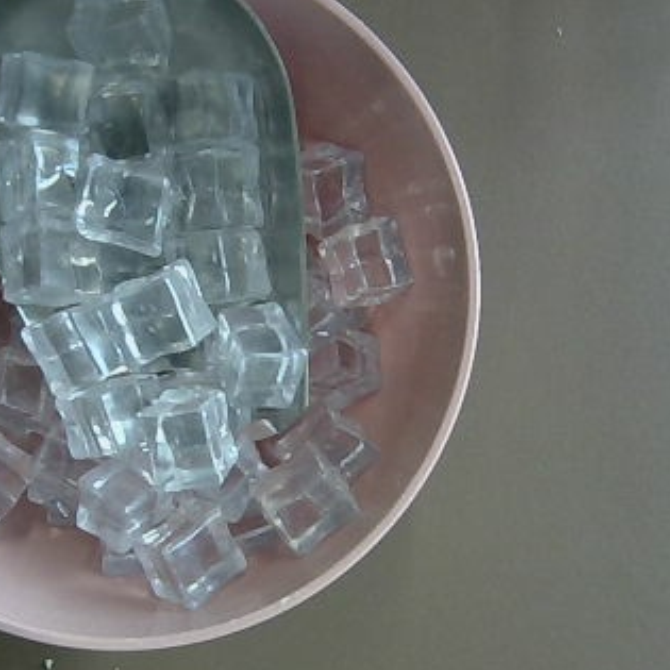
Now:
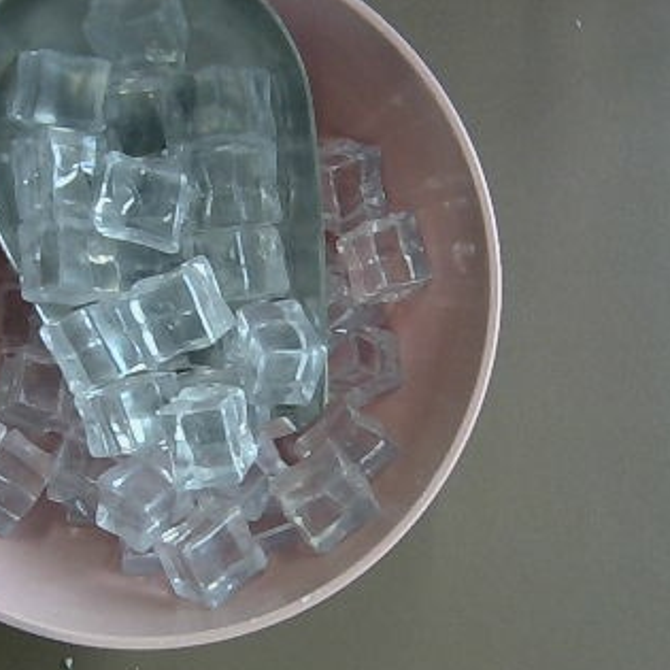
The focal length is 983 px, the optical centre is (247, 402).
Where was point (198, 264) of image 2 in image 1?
[180, 267]
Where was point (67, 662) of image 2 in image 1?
[47, 663]
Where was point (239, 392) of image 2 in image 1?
[220, 394]
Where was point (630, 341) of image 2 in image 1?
[608, 346]
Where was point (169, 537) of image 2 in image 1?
[149, 538]
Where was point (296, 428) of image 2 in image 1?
[277, 431]
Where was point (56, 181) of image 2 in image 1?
[38, 184]
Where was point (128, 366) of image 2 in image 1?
[110, 368]
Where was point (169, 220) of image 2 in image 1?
[151, 223]
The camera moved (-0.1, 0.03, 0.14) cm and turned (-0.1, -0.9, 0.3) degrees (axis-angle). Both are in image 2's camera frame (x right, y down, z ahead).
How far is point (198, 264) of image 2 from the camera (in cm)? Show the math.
In image 1: (180, 267)
Lens distortion: small
Corrected for the turn = (180, 267) rotated by (0.1, 0.9, -0.3) degrees = (195, 266)
Shift in x = 195 - 198 = -3 px, too small to triangulate
Estimated depth ≈ 27.3 cm
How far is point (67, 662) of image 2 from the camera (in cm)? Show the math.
In image 1: (47, 663)
Lens distortion: small
Corrected for the turn = (47, 663) rotated by (0.1, 0.9, -0.3) degrees = (64, 661)
Shift in x = 64 - 67 = -3 px, too small to triangulate
Estimated depth ≈ 36.8 cm
